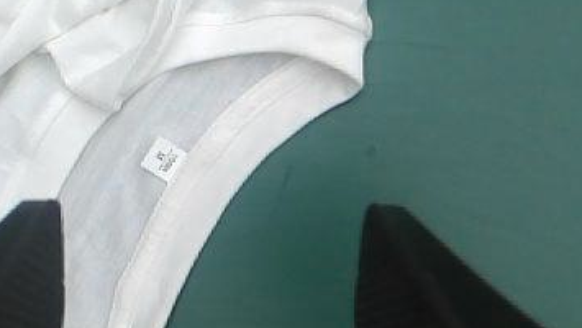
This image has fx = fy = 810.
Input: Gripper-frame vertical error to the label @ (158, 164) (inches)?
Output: 3.9 inches down
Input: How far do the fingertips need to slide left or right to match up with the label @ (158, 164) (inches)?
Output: 0.8 inches to the left
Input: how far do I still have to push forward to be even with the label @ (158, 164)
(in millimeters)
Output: ~208 millimeters
